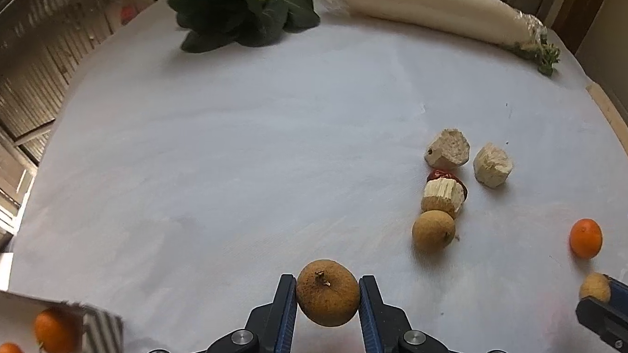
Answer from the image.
Going to the brown fruit seen at <328, 291> after the small yellow-brown fruit seen at <433, 231>, would the gripper head left or right?
=> Left.
Suppose the image is cut down the middle and the two halves trade places. Would the white radish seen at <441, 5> then sit in the right-hand half?
=> No.
If the brown fruit seen at <328, 291> is tapped gently on its right side as the camera sees it, so it shifts a bit, are the white radish and the brown fruit seen at <328, 291> further apart or closer together afterwards?
=> Further apart.
Hit the small yellow-brown fruit seen at <433, 231> from its right side, as seen in the image: would it move toward the picture's middle?
=> Yes.
Is it true that the small yellow-brown fruit seen at <433, 231> is closer to the camera than the white radish?
=> Yes.
